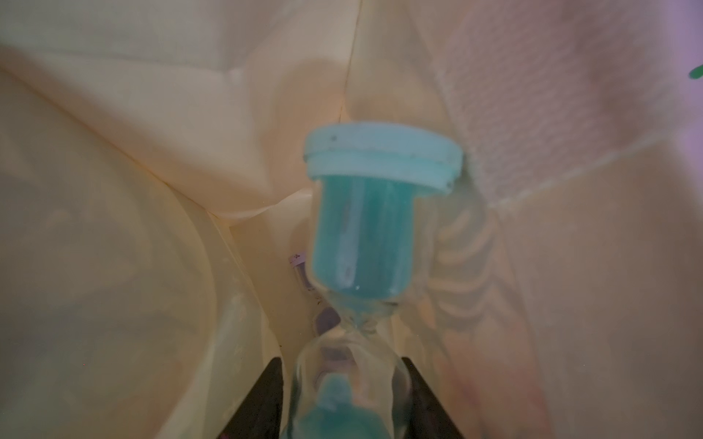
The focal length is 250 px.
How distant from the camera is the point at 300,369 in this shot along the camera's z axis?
0.262 ft

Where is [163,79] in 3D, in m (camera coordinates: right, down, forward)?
(-0.056, -0.043, 0.077)

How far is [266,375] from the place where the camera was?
8.2 cm

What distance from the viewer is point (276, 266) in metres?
0.27

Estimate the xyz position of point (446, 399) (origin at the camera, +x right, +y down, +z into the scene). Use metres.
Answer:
(0.049, 0.075, 0.115)

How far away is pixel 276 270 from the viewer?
265 millimetres

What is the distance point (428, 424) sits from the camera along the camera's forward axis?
6.3 centimetres

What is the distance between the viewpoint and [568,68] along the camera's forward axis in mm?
44

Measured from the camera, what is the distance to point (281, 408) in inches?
3.35

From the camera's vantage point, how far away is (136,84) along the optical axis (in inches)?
2.95

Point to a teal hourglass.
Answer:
[365,228]

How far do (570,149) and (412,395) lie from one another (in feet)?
0.23
